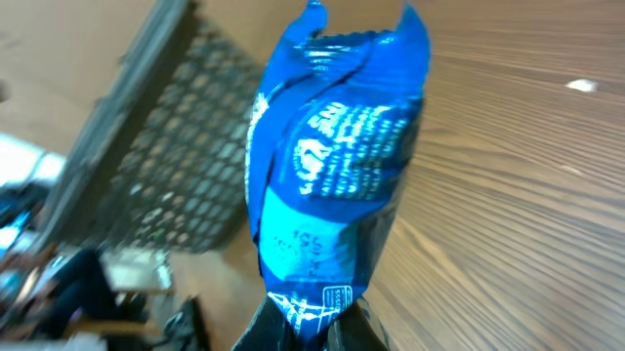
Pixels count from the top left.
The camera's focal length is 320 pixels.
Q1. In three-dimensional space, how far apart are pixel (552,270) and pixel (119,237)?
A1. approx. 53.7 cm

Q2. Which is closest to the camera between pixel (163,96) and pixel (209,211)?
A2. pixel (163,96)

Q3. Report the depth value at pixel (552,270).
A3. approx. 26.0 cm

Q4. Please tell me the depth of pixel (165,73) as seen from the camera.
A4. approx. 39.0 cm

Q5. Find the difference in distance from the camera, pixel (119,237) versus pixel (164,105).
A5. approx. 6.6 cm

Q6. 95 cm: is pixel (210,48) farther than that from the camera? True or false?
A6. false

